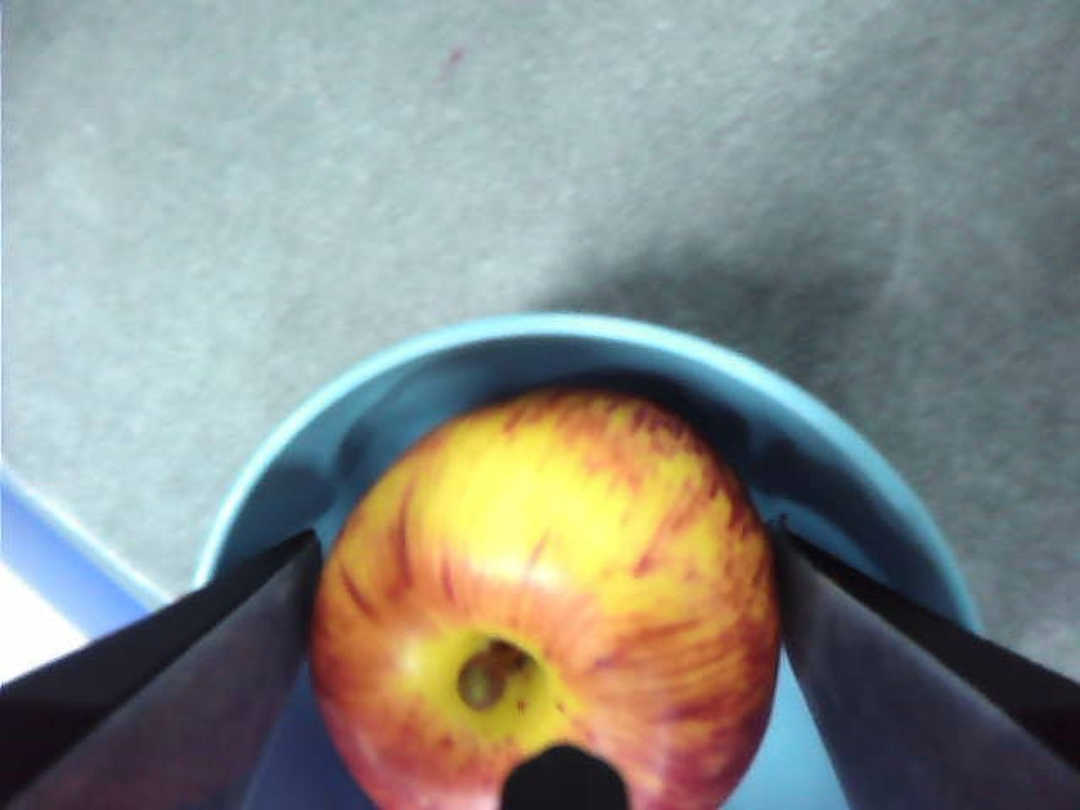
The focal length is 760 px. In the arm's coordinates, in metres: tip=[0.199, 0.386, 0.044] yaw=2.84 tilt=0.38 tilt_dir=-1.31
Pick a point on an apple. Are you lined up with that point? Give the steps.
Apple: at (549, 581)
Going straight down, the gripper lands at: (552, 549)
Error right in the image ~ 0.007 m
Error up in the image ~ 0.004 m
Image right, in the arm's axes = (cos(yaw), sin(yaw)) = (cos(2.84), sin(2.84)) = (-0.955, 0.297)
Image up, in the arm's axes = (-sin(yaw), cos(yaw)) = (-0.297, -0.955)
Move = error right * image right + error up * image up = 0.007 * (-0.955, 0.297) + 0.004 * (-0.297, -0.955) = (-0.008, -0.002) m
New position = tip + move = (0.199, 0.386) + (-0.008, -0.002) = (0.191, 0.384) m
Length of the move = sqrt((-0.008)**2 + (-0.002)**2) = 0.008 m
Lined up (within 0.02 m)? 0.008 < 0.02, so yes
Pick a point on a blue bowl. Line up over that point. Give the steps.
Blue bowl: at (807, 468)
Going straight down, the gripper lands at: (552, 549)
Error right in the image ~ 0.042 m
Error up in the image ~ 0.017 m
Image right, in the arm's axes = (cos(yaw), sin(yaw)) = (cos(2.84), sin(2.84)) = (-0.955, 0.297)
Image up, in the arm's axes = (-sin(yaw), cos(yaw)) = (-0.297, -0.955)
Move = error right * image right + error up * image up = 0.042 * (-0.955, 0.297) + 0.017 * (-0.297, -0.955) = (-0.045, -0.004) m
New position = tip + move = (0.199, 0.386) + (-0.045, -0.004) = (0.154, 0.382) m
Length of the move = sqrt((-0.045)**2 + (-0.004)**2) = 0.045 m
Lined up already (within 0.02 m)? 0.045 >= 0.02, so no
